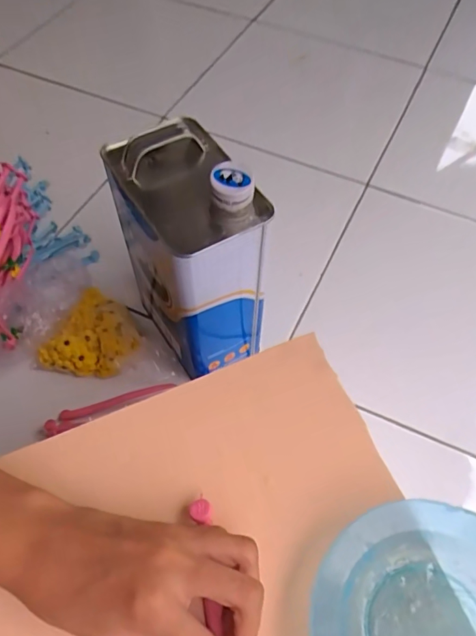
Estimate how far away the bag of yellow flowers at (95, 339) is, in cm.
58.7
